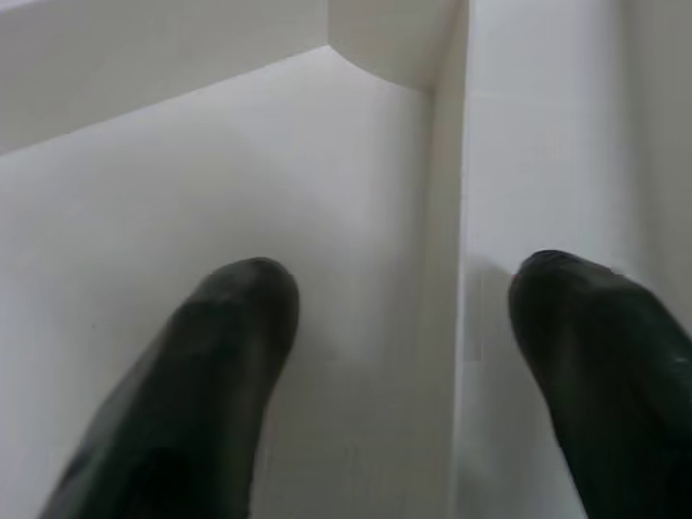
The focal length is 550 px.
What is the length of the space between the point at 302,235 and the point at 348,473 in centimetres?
5.0

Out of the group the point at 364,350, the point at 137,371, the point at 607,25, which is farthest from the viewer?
the point at 607,25

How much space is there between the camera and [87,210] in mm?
123

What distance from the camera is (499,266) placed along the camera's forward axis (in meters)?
0.115

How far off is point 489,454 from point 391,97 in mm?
83

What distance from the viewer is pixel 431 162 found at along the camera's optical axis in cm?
12.5

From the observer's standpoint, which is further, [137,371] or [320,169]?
[320,169]

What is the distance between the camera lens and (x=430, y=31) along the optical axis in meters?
0.121

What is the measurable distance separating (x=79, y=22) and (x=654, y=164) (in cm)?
12.6

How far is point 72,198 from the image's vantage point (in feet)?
0.407

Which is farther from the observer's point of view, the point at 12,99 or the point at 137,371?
the point at 12,99

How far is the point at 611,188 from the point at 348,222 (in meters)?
0.060

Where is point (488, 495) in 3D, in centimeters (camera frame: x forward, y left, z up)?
(9.2, -2.4, -3.9)

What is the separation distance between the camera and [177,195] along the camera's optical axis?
12.5 cm

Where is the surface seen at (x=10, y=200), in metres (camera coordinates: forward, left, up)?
(0.124, 0.075, 0.013)

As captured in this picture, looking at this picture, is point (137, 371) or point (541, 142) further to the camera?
point (541, 142)

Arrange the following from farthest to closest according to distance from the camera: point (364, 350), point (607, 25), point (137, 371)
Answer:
point (607, 25)
point (364, 350)
point (137, 371)

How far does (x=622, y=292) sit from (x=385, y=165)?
6.6 centimetres

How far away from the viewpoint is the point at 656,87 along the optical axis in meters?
0.128

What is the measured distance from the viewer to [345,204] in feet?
0.403

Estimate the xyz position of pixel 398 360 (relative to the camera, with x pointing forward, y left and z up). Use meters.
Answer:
(0.108, -0.010, -0.019)

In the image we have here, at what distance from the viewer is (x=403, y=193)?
0.123m

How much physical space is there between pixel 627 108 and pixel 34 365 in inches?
5.63
